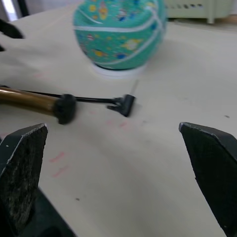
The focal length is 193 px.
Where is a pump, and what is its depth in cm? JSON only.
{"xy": [30, 100], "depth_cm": 29.6}
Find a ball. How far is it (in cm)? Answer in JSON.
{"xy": [120, 32], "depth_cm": 28.6}
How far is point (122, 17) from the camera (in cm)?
34.2
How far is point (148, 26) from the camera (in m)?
0.287
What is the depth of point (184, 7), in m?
0.515
